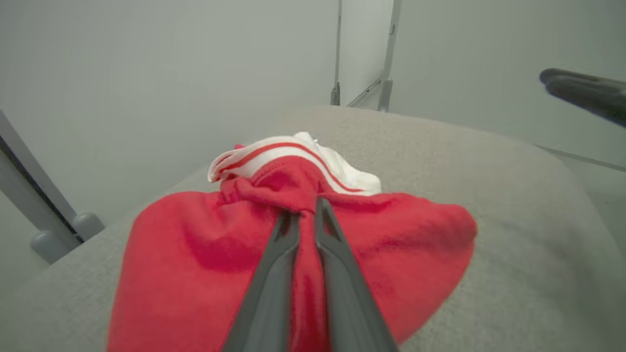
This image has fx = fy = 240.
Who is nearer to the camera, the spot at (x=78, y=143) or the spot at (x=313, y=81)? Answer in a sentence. Of the spot at (x=78, y=143) and the spot at (x=313, y=81), the lower depth value goes to the spot at (x=78, y=143).
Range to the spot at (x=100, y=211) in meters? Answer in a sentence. From the viewpoint of this photo, the spot at (x=100, y=211) is 0.470 m away.
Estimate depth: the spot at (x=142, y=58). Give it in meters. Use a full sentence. The distance between the camera and the spot at (x=142, y=58) comes out to 0.435 m.
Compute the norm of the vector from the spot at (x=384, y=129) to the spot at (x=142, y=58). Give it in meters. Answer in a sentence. As the crow flies, the spot at (x=384, y=129) to the spot at (x=142, y=58) is 0.482 m.
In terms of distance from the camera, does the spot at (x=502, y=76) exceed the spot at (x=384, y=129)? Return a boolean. true
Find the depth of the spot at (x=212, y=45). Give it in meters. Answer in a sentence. Looking through the camera, the spot at (x=212, y=45) is about 0.537 m away.
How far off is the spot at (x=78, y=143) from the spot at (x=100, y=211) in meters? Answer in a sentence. The real-world distance between the spot at (x=100, y=211) and the spot at (x=78, y=143) is approximately 0.146 m.
